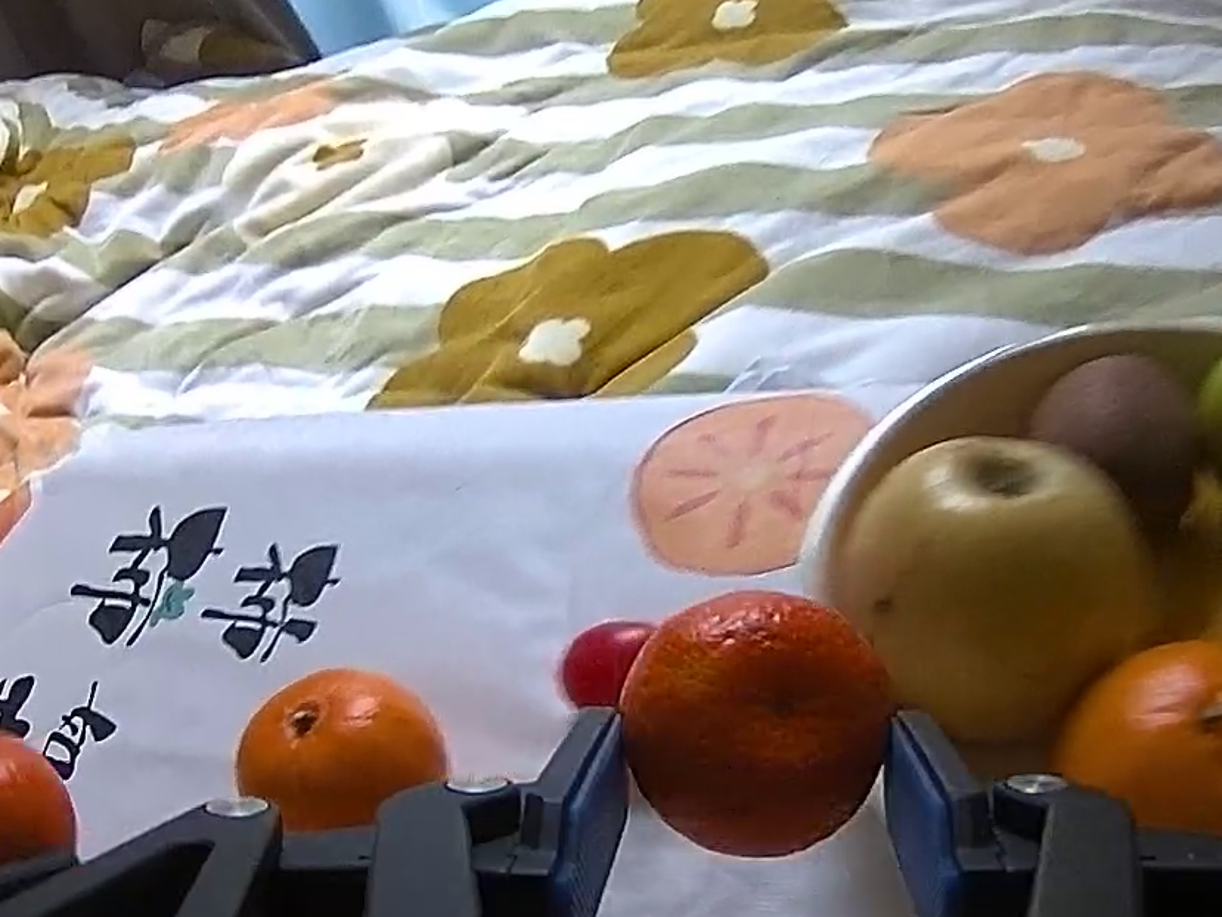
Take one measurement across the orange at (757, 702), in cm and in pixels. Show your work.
Actual size ≈ 3.3 cm
Edges: (721, 850), (785, 594)
Apparent size = √((785 - 721)² + (850 - 594)²) = 264 px
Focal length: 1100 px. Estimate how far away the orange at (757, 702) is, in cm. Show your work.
Depth = focal length · actual size / apparent size = 1100 · 3.3 / 264 = 13.8 cm
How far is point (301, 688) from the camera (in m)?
0.272
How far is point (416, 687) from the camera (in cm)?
32.0
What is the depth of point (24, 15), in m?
1.423
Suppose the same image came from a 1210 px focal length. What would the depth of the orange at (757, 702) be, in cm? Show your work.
Depth = focal length · actual size / apparent size = 1210 · 3.3 / 264 = 15.1 cm
